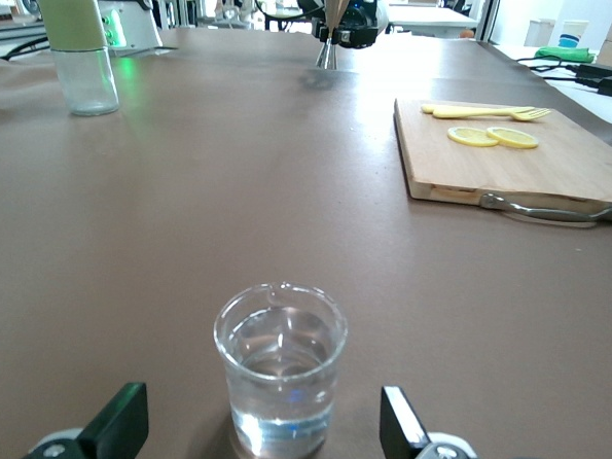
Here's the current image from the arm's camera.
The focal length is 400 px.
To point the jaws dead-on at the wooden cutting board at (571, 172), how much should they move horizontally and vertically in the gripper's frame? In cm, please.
right by 28.5 cm / up by 10.8 cm
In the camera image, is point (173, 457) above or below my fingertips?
below
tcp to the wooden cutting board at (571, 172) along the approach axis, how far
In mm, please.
234 mm
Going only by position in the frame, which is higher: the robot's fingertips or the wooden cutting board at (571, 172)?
the wooden cutting board at (571, 172)
